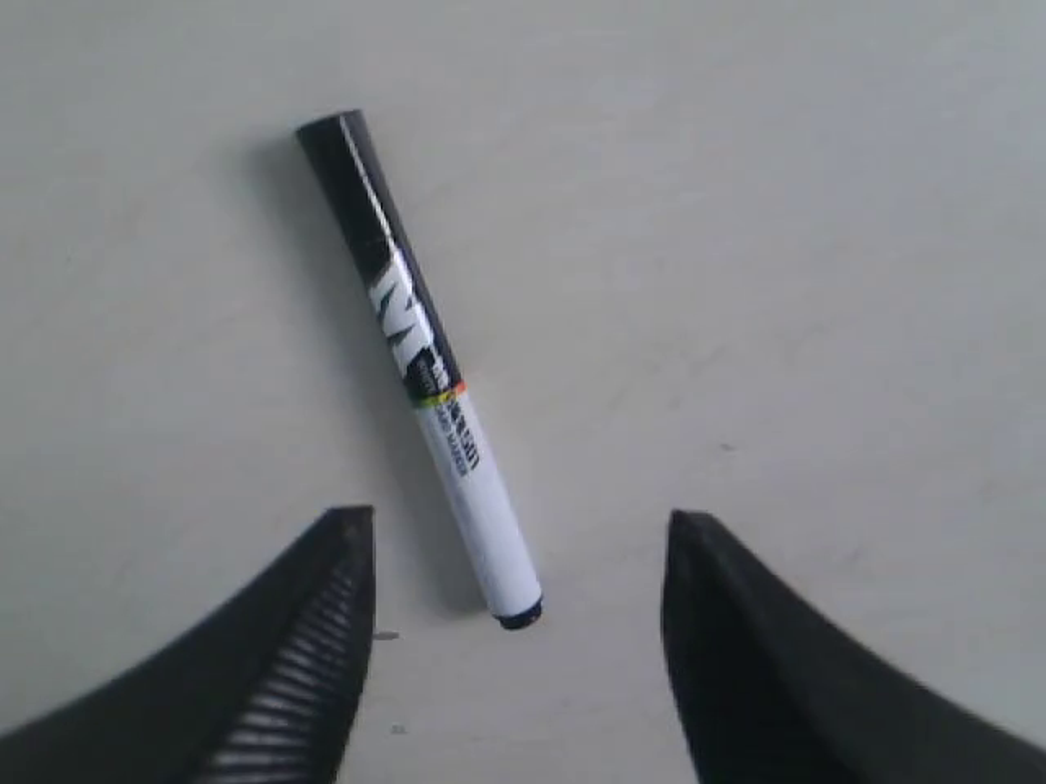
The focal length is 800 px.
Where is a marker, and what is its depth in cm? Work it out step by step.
Position in the image: (339, 147)
Endpoints: (327, 118), (522, 627)
Apparent span = √((522 − 327)² + (627 − 118)²) = 545 px
Real span ≈ 13.9 cm
Depth = focal length × real span ÷ apparent span = 800 × 13.9 ÷ 545 = 20.4 cm
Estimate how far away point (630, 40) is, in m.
0.20
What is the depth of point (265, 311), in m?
0.21
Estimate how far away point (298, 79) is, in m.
0.20
